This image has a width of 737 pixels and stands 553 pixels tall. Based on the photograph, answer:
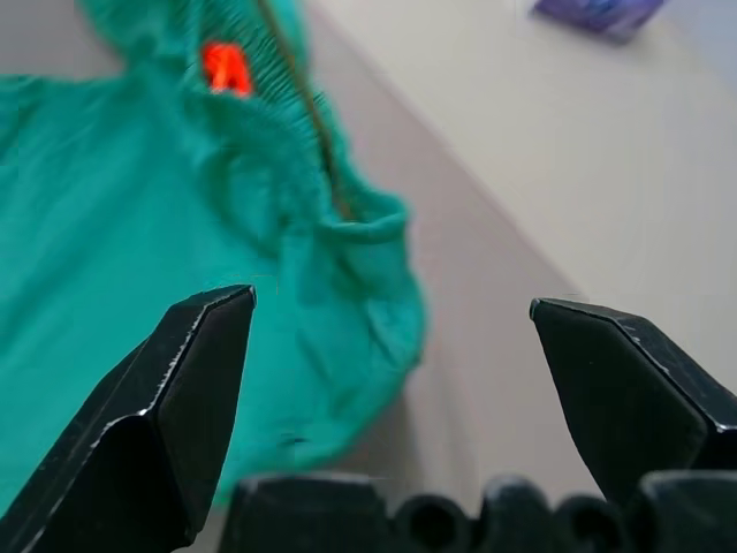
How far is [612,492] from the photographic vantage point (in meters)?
0.074

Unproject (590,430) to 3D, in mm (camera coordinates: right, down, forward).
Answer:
(40, 28, 80)

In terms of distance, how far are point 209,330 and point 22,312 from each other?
20.2 cm

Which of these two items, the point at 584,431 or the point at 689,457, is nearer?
the point at 689,457

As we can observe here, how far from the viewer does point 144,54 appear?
294 mm

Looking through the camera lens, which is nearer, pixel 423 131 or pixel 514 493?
pixel 514 493

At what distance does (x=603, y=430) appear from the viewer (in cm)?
7.6

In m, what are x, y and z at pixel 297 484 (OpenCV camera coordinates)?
(-0.008, 0.024, 0.052)

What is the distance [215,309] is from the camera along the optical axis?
7.8 centimetres

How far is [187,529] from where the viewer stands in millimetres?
66

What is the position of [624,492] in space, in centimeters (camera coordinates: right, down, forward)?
(4.1, 3.4, 7.0)

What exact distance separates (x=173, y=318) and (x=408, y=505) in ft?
0.150

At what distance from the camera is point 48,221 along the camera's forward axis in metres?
0.243

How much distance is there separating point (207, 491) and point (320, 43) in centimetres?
36.6

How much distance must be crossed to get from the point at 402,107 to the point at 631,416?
1.098 feet

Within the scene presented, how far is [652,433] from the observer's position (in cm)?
6.5

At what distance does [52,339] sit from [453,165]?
287 mm

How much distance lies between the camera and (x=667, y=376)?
63mm

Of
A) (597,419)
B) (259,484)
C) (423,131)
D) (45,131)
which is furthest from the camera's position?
(423,131)

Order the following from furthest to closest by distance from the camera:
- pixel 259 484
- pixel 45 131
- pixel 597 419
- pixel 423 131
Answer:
pixel 423 131 > pixel 45 131 > pixel 597 419 > pixel 259 484

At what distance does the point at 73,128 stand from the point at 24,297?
0.373ft

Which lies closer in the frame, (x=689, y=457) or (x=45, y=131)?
(x=689, y=457)

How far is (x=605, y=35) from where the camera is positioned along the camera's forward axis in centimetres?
48.5
